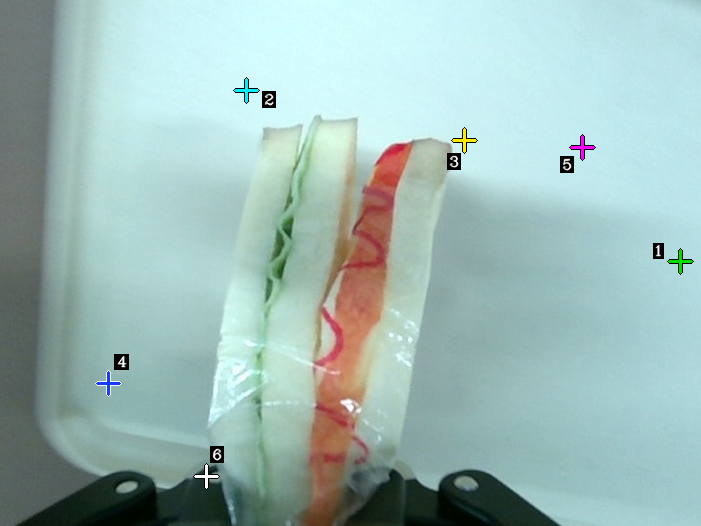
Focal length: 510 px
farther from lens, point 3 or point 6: Point 3.
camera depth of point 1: 0.22 m.
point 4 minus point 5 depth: 0.03 m.
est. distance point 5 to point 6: 0.18 m.
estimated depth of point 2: 0.20 m.
